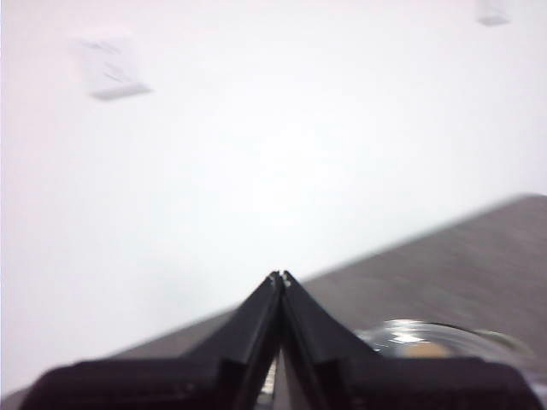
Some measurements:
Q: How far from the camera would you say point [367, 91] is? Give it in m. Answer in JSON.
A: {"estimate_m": 0.847}
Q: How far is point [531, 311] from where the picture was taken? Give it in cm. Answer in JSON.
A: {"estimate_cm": 68.0}
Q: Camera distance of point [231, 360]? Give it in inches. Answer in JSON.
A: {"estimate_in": 2.6}
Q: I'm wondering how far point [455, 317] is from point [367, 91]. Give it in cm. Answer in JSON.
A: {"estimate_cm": 48.9}
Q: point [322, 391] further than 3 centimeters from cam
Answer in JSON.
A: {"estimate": true}
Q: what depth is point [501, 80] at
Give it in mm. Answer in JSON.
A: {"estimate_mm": 981}
